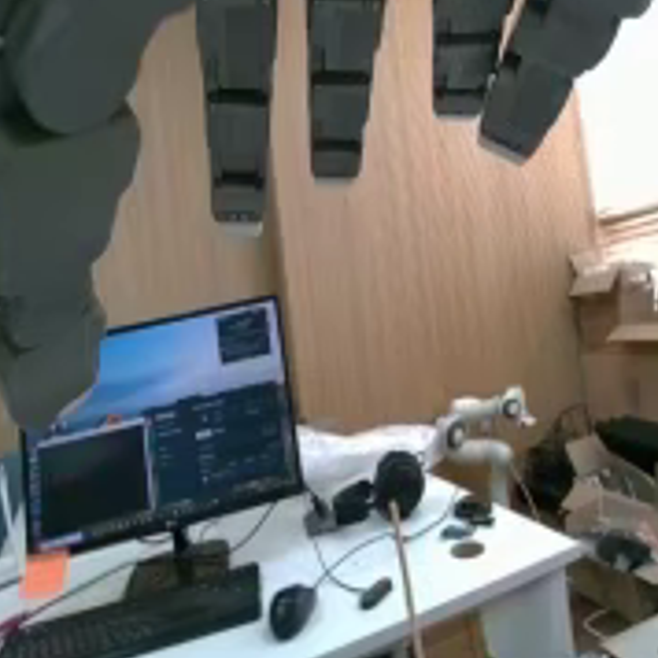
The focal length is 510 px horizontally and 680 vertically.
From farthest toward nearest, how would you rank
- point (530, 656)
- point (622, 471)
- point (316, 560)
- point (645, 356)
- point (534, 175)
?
1. point (534, 175)
2. point (645, 356)
3. point (622, 471)
4. point (316, 560)
5. point (530, 656)

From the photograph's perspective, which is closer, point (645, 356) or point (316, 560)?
point (316, 560)

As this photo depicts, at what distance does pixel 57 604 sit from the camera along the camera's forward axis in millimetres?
1021

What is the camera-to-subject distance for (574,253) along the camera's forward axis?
344.2 centimetres

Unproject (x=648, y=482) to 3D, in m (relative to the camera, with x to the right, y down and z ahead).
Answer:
(1.413, 0.510, 2.280)

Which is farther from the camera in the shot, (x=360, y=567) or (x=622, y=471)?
(x=622, y=471)

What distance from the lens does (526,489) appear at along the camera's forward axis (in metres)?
3.215

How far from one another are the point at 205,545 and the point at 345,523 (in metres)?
0.309

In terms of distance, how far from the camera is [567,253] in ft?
11.224

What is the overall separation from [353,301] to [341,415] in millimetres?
476

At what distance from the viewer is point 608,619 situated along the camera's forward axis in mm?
2232

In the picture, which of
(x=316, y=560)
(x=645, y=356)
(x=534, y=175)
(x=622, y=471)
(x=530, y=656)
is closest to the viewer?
(x=530, y=656)

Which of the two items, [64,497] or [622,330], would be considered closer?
[64,497]

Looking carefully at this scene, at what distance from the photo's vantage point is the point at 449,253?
10.110 feet

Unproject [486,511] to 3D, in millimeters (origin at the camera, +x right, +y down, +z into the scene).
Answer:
(314, 275, 1033)

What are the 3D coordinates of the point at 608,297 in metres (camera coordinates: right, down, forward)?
(1.736, -0.150, 3.168)

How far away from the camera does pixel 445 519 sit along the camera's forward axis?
106.1 cm

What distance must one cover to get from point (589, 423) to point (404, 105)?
1.965m

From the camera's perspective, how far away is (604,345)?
321.3 cm

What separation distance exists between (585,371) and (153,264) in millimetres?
2757

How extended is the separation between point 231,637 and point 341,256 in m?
2.121

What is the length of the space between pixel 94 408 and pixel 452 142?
2.678 metres

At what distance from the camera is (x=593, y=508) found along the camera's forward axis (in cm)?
228.5
